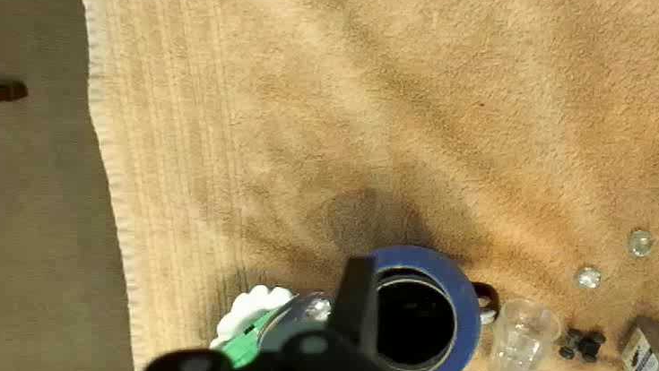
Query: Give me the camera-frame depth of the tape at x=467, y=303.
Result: 43.7 cm
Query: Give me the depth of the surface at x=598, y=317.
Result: 52.4 cm
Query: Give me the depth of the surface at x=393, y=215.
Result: 53.4 cm
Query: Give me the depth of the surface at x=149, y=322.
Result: 60.3 cm
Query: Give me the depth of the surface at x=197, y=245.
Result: 57.4 cm
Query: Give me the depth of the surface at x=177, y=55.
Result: 53.2 cm
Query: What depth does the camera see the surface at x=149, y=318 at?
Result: 60.2 cm
